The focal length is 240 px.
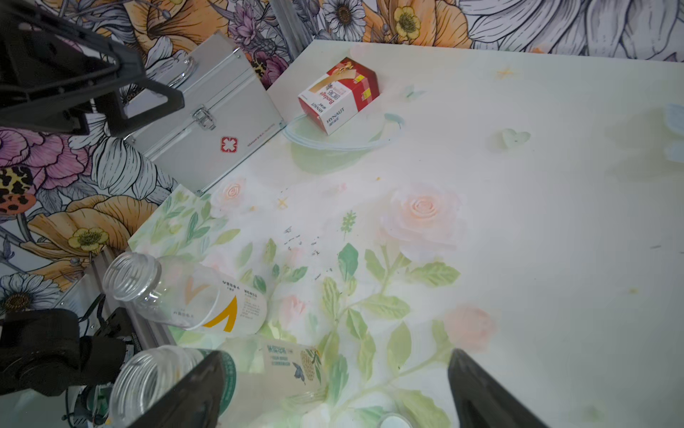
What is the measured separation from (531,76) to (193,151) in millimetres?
604

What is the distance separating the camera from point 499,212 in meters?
0.303

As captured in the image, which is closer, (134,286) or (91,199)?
(134,286)

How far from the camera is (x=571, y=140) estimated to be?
31.4 cm

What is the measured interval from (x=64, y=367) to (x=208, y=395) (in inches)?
15.28

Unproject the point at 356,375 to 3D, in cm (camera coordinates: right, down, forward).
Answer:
(2.4, 16.4, 27.6)

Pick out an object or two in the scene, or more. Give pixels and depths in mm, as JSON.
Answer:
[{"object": "green-label bottle", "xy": [280, 371], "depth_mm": 205}]

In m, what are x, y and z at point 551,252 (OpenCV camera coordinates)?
(0.240, 0.030, 0.266)

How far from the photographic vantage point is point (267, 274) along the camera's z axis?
0.382 meters

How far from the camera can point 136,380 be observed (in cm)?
13.2

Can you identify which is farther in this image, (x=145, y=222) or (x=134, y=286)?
(x=145, y=222)

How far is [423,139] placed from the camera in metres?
0.397

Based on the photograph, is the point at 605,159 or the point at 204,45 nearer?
the point at 605,159

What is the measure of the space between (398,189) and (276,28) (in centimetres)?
60.3

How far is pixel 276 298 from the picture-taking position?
14.06 inches

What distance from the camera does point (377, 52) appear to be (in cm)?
55.2

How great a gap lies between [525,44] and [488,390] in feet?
1.784

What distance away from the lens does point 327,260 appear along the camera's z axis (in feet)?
1.168
